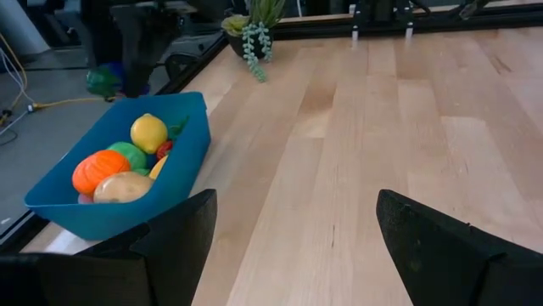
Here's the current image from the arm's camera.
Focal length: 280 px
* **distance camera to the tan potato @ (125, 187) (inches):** 9.5
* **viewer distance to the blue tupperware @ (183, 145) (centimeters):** 29.3
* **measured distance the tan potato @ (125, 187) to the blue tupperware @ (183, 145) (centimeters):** 7.3
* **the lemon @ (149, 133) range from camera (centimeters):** 33.7
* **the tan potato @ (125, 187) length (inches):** 1.9
